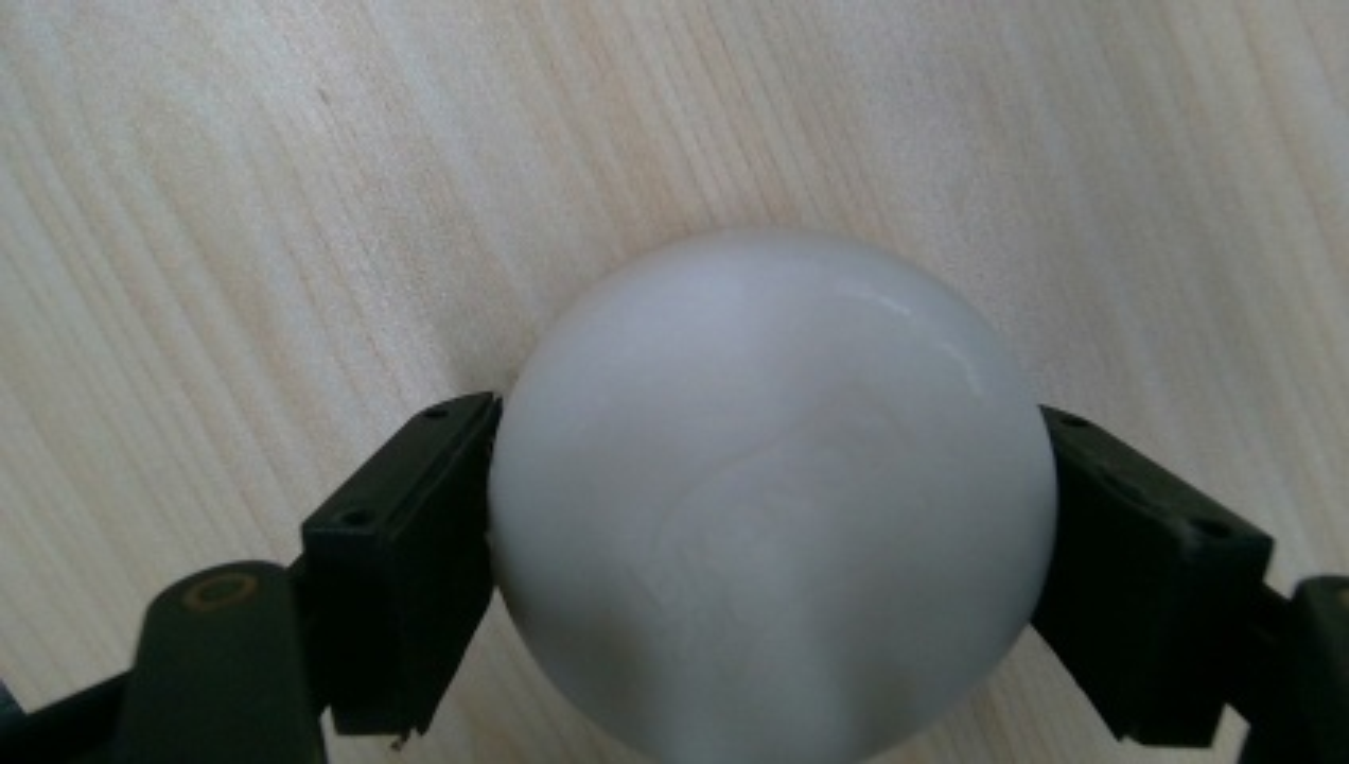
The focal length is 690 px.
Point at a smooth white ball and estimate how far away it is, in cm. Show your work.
Position in the image: (774, 463)
Edge pixels: (494, 496), (1054, 496)
Apparent size = 1054 − 494 = 560 px
Actual size ≈ 5.8 cm
Distance from the camera = focal length × actual size ÷ apparent size = 690 × 5.8 ÷ 560 = 7.1 cm
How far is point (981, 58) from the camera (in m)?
0.099
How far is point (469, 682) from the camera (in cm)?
11.8
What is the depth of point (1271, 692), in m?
0.061
